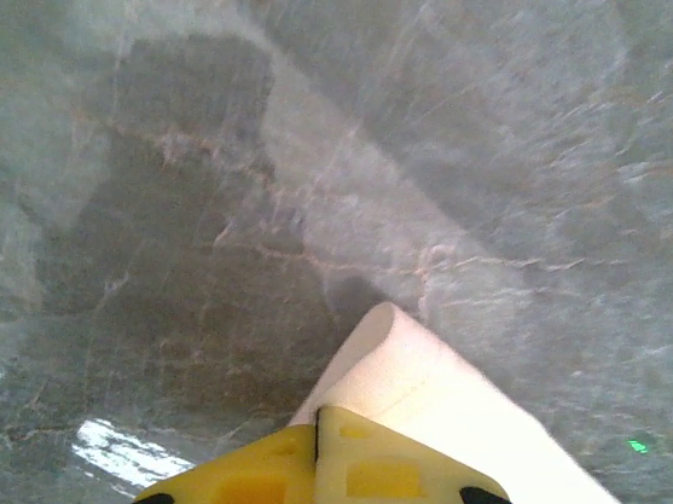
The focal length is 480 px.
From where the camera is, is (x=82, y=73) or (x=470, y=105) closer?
(x=82, y=73)

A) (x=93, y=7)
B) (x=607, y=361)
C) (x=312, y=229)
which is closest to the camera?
(x=93, y=7)

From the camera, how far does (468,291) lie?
0.353ft

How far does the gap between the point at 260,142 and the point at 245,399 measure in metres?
0.053

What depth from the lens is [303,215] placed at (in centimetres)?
9.1

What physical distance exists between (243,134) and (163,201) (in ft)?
0.060

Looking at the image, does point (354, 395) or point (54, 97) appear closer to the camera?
point (54, 97)

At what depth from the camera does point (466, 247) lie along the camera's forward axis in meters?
0.104

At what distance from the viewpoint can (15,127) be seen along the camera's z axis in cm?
7.3

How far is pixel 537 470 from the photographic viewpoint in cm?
12.5

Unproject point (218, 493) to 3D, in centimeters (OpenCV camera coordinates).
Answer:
(-1.6, 3.2, 6.2)

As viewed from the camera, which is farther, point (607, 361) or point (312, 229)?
point (607, 361)

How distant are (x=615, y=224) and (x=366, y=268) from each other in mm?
62

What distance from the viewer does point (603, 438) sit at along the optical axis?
0.136 metres

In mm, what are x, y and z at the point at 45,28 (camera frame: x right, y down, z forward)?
(-45, -34, 70)

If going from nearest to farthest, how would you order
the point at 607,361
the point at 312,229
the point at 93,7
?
the point at 93,7 < the point at 312,229 < the point at 607,361

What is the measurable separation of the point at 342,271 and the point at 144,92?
0.161ft

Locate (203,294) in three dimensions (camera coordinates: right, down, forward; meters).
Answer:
(-0.025, 0.008, 0.089)

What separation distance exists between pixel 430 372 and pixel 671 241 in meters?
0.072

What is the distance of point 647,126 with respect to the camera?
11.0 cm

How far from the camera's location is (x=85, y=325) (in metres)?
0.084

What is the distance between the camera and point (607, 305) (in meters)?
0.121
